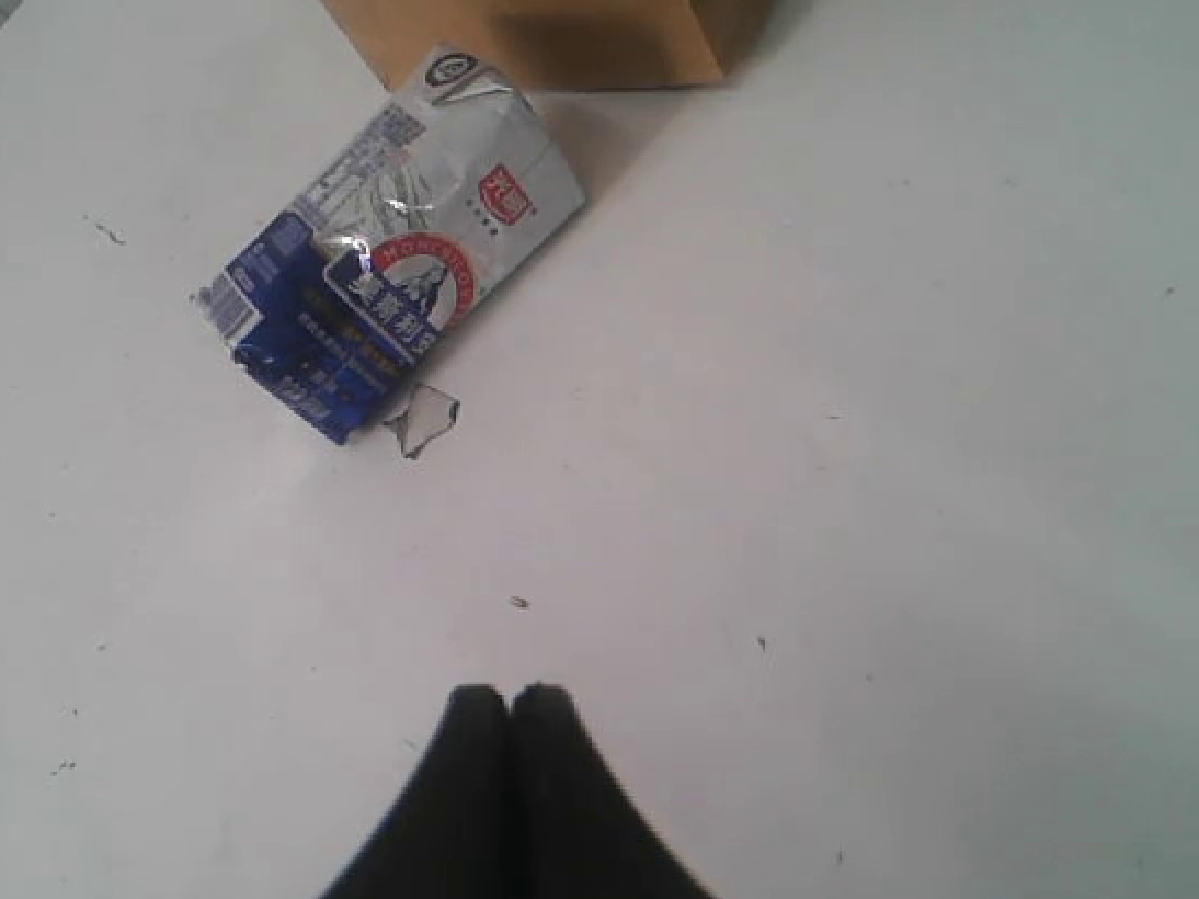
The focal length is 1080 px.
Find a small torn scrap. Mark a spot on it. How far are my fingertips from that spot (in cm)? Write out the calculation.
Where the fingertips would meet: at (509, 765), depth: about 12.0 cm
Small torn scrap: at (432, 415), depth: about 29.9 cm
Forward = object depth - fingertip depth = 29.9 - 12.0 = 17.9 cm
Right of the fingertips: about -1.9 cm
Down from the fingertips: about -4.9 cm
Straight-line distance = sqrt(forward^2 + right^2 + down^2) = sqrt(17.9^2 + (-1.9)^2 + (-4.9)^2) = 18.7 cm
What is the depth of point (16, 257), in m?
0.48
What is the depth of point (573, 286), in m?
0.29
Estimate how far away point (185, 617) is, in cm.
31.2
